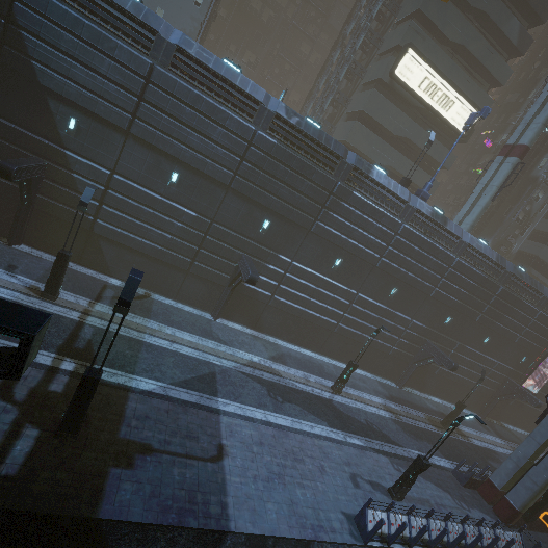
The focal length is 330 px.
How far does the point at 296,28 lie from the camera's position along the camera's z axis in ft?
170

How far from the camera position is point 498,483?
18508mm

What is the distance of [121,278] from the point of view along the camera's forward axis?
69.8ft

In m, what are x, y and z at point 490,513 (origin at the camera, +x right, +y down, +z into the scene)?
(12.35, 13.66, 17.90)

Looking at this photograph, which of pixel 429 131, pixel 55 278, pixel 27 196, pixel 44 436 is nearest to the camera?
pixel 44 436

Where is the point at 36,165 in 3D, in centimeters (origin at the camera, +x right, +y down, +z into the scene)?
(-1168, -528, 1708)

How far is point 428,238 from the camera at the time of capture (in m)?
25.3

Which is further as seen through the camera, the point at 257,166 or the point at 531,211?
the point at 531,211

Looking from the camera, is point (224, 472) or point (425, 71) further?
point (425, 71)

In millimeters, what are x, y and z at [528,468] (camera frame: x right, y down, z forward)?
(14652, 11191, 18131)

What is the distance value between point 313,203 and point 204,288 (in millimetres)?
9236

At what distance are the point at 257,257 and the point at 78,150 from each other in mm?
11556

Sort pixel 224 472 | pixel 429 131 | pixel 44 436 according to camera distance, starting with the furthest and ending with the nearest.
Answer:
pixel 429 131 > pixel 224 472 > pixel 44 436

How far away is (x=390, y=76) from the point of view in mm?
31240

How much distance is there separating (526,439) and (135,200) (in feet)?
86.8

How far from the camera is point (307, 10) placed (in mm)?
51204

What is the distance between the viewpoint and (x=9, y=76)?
16.9 metres

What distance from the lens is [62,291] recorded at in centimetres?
1713

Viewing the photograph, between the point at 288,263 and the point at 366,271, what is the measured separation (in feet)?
20.5

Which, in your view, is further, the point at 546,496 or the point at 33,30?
the point at 546,496

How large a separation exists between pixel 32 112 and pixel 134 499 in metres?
18.6

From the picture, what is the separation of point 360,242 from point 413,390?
1613 centimetres

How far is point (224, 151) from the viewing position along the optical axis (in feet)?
64.9
